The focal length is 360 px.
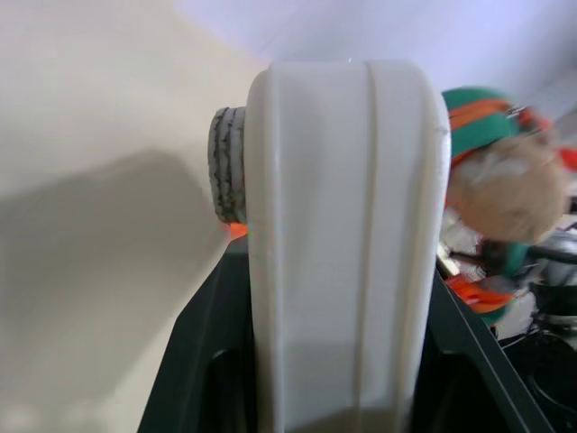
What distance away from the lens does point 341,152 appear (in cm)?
5.7

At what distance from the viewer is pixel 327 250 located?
58 mm

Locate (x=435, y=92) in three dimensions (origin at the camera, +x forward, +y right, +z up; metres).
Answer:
(0.060, 0.025, 0.021)

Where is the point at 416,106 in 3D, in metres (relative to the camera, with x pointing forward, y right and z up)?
(0.058, 0.021, 0.018)

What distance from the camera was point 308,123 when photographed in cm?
5.7

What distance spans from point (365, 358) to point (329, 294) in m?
0.012

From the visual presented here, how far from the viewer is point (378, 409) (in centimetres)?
5.9

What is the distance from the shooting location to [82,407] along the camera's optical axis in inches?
5.40

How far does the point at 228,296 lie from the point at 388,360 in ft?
0.098

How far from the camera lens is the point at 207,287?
2.71 inches

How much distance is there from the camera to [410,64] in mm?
61

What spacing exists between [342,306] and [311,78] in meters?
0.038

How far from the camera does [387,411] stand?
0.059 meters

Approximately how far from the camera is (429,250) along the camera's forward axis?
2.28 inches

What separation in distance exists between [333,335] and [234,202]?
0.029 m

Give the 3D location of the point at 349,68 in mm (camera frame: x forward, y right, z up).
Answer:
(61, 10, 26)
